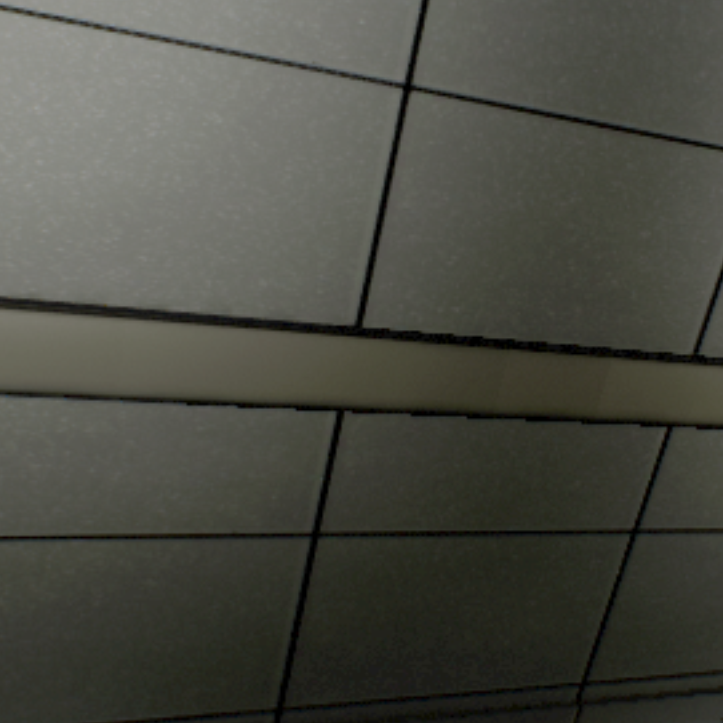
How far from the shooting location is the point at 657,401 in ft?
6.27

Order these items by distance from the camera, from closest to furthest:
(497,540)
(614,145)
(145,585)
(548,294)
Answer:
1. (614,145)
2. (548,294)
3. (145,585)
4. (497,540)

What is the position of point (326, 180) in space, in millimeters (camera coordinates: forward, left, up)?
(1573, 57, 341)

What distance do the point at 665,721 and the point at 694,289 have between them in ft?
4.40

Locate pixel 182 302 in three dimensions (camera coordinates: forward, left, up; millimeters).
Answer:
(1626, 319, 116)

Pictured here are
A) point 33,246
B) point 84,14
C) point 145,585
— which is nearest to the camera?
point 84,14

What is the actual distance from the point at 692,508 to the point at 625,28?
1.23 meters

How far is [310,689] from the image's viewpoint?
212cm

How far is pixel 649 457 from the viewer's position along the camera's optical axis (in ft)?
6.69

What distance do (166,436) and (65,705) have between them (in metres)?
0.67

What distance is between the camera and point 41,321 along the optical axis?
1.55 m

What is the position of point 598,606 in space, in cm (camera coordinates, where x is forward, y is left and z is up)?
(223, -63, -63)

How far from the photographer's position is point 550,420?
1.87 metres

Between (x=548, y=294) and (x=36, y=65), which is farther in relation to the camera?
(x=548, y=294)

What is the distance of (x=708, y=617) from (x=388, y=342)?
1341mm

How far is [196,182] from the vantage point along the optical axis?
1.53m

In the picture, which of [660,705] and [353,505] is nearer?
[353,505]

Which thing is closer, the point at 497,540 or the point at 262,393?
the point at 262,393

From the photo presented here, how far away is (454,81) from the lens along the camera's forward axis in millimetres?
1533

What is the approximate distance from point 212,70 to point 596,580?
1538 millimetres

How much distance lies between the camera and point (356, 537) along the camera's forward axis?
1955 mm

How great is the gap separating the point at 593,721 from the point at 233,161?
1.81 m

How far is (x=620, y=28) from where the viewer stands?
5.07 ft
